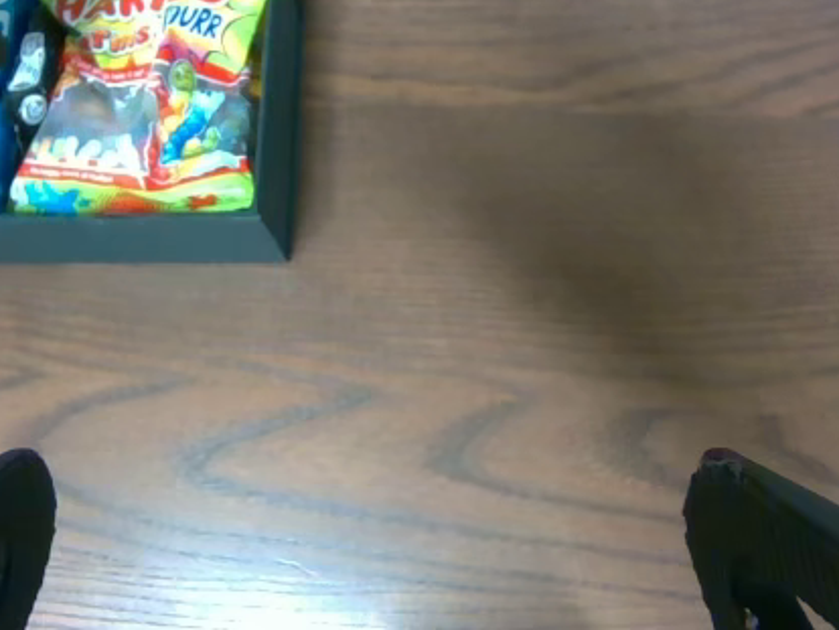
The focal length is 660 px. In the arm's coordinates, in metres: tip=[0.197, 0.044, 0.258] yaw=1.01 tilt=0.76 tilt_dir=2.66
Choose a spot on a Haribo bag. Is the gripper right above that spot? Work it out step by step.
Haribo bag: at (138, 150)
Where the gripper would land: (403, 494)
Error right in the image ≈ -0.129 m
Error up in the image ≈ 0.161 m
Image right, in the arm's axes = (cos(yaw), sin(yaw)) = (cos(1.01), sin(1.01)) = (0.532, 0.847)
Image up, in the arm's axes = (-sin(yaw), cos(yaw)) = (-0.847, 0.532)
Move = error right × image right + error up × image up = -0.129 × (0.532, 0.847) + 0.161 × (-0.847, 0.532) = (-0.205, -0.024) m
Goal = tip + move = (0.197, 0.044) + (-0.205, -0.024) = (-0.008, 0.020) m
Distance to move = √((-0.205)² + (-0.024)²) = 0.206 m
Lined up (within 0.02 m)? 0.206 ≥ 0.02, so no
